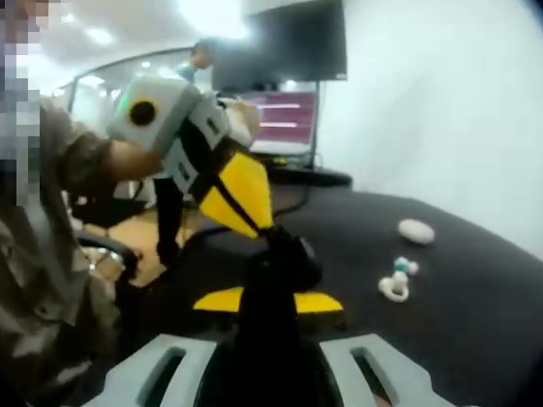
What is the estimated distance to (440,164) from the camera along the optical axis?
0.547 meters

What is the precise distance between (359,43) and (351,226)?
1.492 meters

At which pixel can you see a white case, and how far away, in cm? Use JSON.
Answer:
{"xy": [416, 231], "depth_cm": 24.2}

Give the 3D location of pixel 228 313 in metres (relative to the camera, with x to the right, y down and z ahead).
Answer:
(-0.019, 0.051, 0.083)

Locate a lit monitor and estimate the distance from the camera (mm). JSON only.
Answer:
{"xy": [286, 117], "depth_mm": 734}

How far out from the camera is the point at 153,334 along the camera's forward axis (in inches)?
3.36

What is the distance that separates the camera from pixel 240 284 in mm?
150

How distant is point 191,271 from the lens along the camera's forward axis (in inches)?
6.22

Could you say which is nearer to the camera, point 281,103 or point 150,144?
point 150,144

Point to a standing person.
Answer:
(173, 194)

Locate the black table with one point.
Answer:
[462, 281]

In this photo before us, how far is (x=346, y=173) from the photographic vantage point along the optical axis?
142.7cm

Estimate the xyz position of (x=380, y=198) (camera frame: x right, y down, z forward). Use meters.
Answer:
(0.356, -0.013, 0.601)

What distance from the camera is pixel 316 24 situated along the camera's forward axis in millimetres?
510

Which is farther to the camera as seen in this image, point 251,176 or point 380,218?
point 380,218

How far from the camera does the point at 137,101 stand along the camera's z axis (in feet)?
0.403

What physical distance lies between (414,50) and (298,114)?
0.669 metres

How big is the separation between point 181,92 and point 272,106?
2.279ft

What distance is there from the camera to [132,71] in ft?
7.338

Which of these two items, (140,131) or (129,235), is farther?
(129,235)

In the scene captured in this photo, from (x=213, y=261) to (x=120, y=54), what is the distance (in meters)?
4.077
